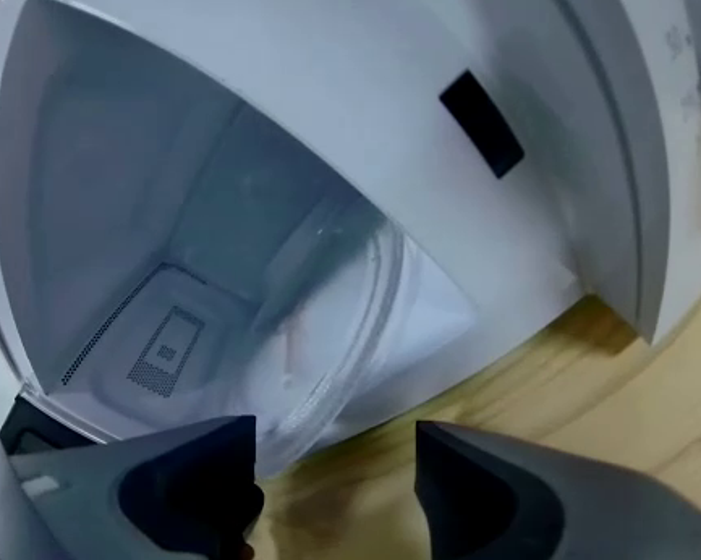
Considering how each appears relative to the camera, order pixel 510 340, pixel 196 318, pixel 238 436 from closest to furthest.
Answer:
pixel 238 436, pixel 510 340, pixel 196 318

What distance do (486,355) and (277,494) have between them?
0.659ft

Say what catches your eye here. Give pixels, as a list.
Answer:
- clear glass turntable plate [344,326]

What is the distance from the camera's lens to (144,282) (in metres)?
0.278

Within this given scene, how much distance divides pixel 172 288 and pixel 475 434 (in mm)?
398

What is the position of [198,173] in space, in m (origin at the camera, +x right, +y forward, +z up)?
(-0.189, 0.267, 0.138)

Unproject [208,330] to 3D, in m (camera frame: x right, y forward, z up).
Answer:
(-0.210, 0.321, -0.073)

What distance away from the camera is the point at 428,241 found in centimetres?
6.6

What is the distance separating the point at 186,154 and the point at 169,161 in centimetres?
2.2

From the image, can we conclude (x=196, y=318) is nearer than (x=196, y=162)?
No

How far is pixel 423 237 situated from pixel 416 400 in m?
0.097

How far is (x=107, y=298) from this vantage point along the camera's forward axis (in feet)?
0.708

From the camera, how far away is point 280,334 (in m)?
0.192

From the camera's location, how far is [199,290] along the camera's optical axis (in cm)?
35.1

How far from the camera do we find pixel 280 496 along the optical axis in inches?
6.10

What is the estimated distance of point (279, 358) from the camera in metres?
0.182

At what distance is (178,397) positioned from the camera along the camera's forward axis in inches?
9.06
